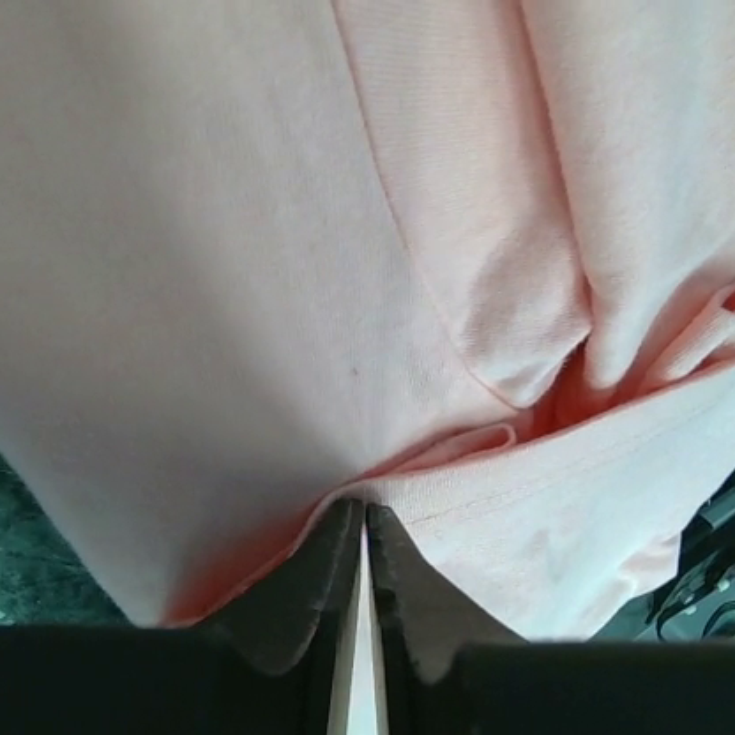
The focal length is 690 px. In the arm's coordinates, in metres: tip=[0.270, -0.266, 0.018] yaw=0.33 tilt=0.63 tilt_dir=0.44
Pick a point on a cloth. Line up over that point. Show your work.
Cloth: at (495, 269)
Going straight down, the gripper lands at: (357, 519)
Error right in the picture ≈ 0.027 m
Error up in the picture ≈ 0.054 m
Picture right, in the arm's axes = (cos(yaw), sin(yaw)) = (cos(0.33), sin(0.33)) = (0.946, 0.324)
Picture up, in the arm's axes = (-sin(yaw), cos(yaw)) = (-0.324, 0.946)
Move = error right * picture right + error up * picture up = 0.027 * (0.946, 0.324) + 0.054 * (-0.324, 0.946) = (0.008, 0.060) m
Target = tip + move = (0.270, -0.266) + (0.008, 0.060) = (0.278, -0.206) m
Distance to move = sqrt(0.008^2 + 0.060^2) = 0.061 m
Lined up to begin with (within 0.02 m)? 0.061 >= 0.02, so no
